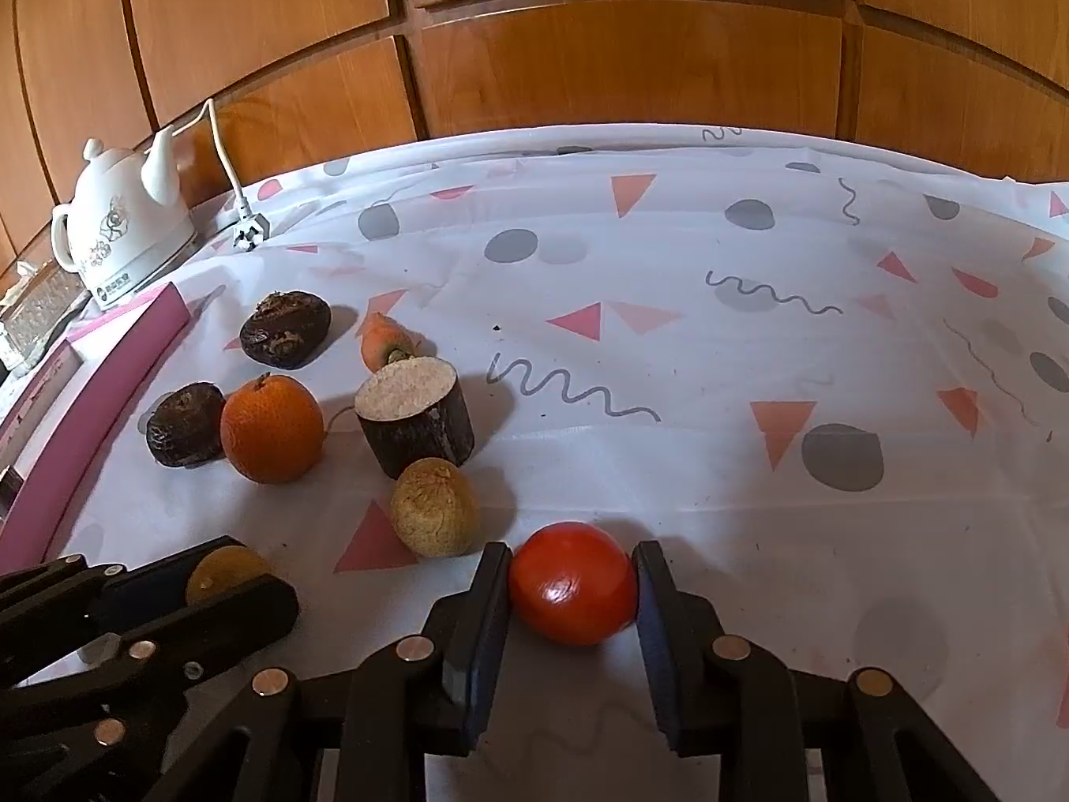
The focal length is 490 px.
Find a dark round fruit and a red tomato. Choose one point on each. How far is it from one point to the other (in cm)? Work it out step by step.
Dark round fruit: pixel (289, 326), depth ≈ 19.6 cm
Red tomato: pixel (574, 586), depth ≈ 10.0 cm
Gap in the image plane ≈ 15.4 cm
Depth gap = 19.6 − 10.0 = 9.6 cm
Straight-line distance = √(gap in the image plane² + depth gap²) = √(15.4² + 9.6²) = 18.1 cm
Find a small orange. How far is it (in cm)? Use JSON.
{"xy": [271, 421], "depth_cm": 13.8}
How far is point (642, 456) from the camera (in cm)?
15.0
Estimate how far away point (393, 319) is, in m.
0.216
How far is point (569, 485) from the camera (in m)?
0.145
